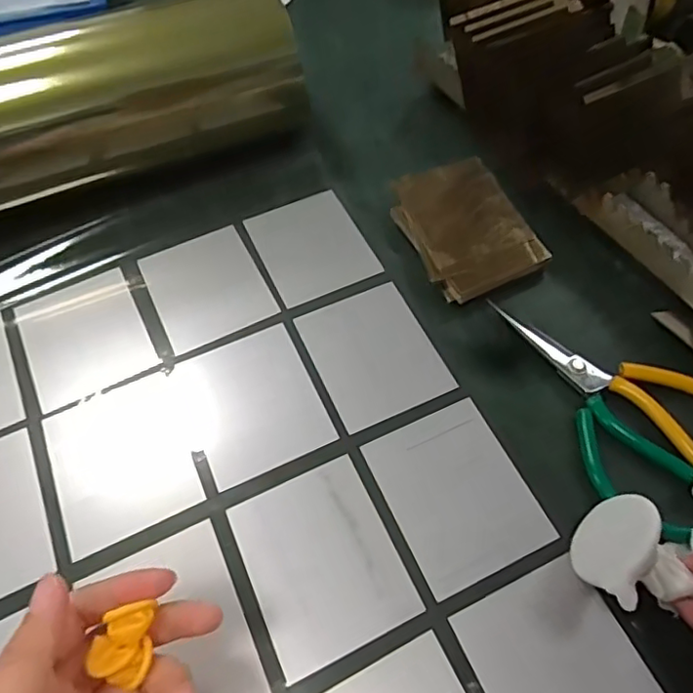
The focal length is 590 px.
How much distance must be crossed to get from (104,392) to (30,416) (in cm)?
4.8

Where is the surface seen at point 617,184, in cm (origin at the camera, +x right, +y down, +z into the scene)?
(21.0, -12.5, 44.7)

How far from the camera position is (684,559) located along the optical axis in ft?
1.005

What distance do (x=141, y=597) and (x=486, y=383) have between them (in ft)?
0.781

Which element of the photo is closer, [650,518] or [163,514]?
[650,518]

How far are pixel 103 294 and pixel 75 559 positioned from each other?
0.191m

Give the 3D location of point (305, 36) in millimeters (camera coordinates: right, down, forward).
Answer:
(-44, -329, 620)

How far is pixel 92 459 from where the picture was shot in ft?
1.234

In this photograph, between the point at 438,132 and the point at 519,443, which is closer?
the point at 519,443

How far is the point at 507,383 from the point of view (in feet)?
1.269

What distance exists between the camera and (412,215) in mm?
460

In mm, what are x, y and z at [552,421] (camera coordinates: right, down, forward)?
(131, 47, 372)

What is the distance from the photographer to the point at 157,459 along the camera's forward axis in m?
0.374

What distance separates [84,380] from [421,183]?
29.5 centimetres

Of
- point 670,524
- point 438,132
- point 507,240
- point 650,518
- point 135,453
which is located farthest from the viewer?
point 438,132

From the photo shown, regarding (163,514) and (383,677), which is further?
(163,514)

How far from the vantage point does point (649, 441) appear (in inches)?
14.14

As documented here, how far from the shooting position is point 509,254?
1.437 feet

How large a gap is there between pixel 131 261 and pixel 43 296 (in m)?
0.068

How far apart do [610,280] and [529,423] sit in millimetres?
128

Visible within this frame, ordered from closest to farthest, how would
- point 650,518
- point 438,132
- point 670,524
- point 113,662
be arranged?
point 113,662 < point 650,518 < point 670,524 < point 438,132

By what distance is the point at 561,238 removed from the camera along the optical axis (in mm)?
430

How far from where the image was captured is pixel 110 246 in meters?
0.473
